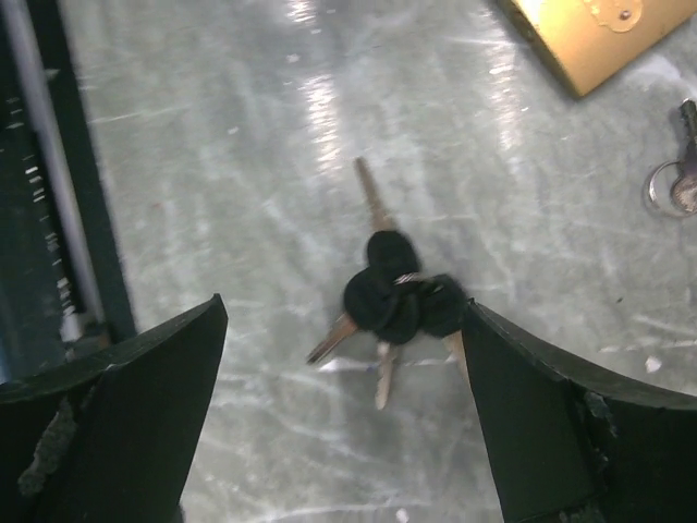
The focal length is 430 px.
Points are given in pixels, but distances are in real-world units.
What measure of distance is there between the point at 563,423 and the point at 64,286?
26.7 cm

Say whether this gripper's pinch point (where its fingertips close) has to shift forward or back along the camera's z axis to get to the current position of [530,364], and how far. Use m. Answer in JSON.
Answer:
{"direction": "back", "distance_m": 0.059}

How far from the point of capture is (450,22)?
0.18 m

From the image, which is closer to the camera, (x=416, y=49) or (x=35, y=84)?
(x=416, y=49)

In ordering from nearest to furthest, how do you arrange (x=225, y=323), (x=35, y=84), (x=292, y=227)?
1. (x=225, y=323)
2. (x=292, y=227)
3. (x=35, y=84)

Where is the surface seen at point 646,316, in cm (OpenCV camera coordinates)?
(12.3, 2.4, 18.1)

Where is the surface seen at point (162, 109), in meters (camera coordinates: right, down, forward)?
(-0.097, -0.075, 0.214)

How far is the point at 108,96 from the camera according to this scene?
21.9 cm

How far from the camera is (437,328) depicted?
0.640 ft

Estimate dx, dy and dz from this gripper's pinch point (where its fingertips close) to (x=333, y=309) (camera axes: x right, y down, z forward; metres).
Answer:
(-0.006, 0.007, 0.062)

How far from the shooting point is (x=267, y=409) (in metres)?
0.23

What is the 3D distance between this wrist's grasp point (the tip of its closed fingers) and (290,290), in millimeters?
71

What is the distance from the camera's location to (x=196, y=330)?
4.89 inches

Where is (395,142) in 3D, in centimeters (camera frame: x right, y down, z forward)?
(1.8, -5.2, 19.1)

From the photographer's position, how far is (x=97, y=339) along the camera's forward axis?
25.2 cm

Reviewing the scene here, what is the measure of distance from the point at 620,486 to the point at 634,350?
0.483ft

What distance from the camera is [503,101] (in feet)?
0.59

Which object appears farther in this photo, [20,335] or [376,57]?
[20,335]

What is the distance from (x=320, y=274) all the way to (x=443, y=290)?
60 mm

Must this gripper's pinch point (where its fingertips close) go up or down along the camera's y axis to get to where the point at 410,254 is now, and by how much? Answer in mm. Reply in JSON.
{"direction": "up", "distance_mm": 21}

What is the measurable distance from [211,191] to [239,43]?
0.233 feet

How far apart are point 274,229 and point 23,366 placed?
0.620ft

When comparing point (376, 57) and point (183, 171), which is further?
point (183, 171)

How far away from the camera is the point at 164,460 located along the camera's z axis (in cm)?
10.5

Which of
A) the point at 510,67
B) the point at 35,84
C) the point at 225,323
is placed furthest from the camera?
the point at 35,84

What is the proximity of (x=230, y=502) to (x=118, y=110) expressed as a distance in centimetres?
22.5

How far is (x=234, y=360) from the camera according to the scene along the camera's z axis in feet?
0.75
